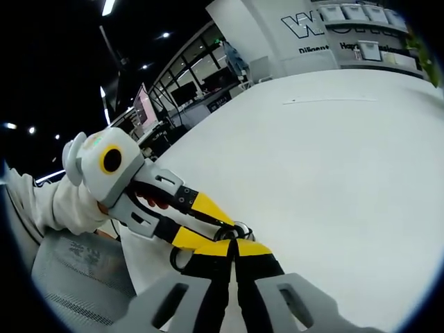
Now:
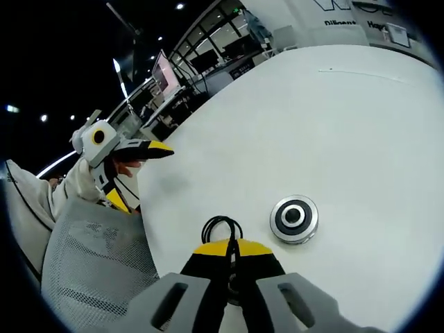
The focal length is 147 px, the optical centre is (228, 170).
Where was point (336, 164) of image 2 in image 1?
[282, 193]
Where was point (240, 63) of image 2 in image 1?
[217, 96]
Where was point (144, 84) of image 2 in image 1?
[126, 113]
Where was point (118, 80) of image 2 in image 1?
[103, 105]
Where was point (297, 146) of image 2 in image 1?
[250, 180]
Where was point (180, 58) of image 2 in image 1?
[162, 89]
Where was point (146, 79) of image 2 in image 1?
[129, 108]
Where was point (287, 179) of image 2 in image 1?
[238, 209]
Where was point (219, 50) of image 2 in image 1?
[199, 82]
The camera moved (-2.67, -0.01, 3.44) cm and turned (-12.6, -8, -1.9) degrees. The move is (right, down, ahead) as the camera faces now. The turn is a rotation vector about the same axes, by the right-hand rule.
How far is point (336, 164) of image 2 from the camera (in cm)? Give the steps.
Match in image 1: (282, 193)
Lens distortion: too large to triangulate
Depth by eye ≈ 12.6 cm
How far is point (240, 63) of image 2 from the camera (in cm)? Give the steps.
Match in image 1: (217, 96)
Lens distortion: too large to triangulate
Depth by eye ≈ 169.3 cm
